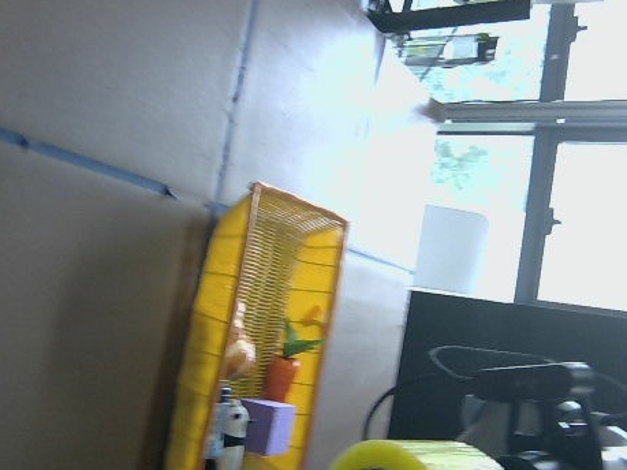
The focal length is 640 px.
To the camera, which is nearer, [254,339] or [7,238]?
[7,238]

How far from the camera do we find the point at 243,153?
0.807 metres

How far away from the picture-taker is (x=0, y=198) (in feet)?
1.656

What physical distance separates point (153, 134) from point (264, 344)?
0.354 metres

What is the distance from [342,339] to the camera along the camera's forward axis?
1.141 metres

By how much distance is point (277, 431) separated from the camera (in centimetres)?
80.7

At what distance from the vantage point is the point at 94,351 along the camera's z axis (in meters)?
0.608

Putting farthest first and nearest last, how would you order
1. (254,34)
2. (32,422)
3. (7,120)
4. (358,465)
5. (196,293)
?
1. (254,34)
2. (196,293)
3. (32,422)
4. (7,120)
5. (358,465)

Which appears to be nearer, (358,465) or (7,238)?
(358,465)

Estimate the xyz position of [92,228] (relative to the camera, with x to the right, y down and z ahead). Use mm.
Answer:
(-206, -6, 594)

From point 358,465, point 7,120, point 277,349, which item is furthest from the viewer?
point 277,349

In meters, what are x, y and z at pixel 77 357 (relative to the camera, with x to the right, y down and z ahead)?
(-0.219, 0.113, 0.589)

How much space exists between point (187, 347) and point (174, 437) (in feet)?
0.325

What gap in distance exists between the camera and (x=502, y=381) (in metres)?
0.466

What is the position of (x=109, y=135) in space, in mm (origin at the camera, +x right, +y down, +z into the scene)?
(-193, -94, 603)

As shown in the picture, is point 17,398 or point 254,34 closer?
point 17,398

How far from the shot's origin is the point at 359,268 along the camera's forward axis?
1.185 m

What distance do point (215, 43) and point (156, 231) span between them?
9.19 inches

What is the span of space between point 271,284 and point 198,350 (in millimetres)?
196

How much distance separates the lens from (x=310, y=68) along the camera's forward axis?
37.30 inches

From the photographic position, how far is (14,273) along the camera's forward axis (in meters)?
0.522

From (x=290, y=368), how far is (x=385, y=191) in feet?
1.661

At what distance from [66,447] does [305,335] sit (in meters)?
0.409
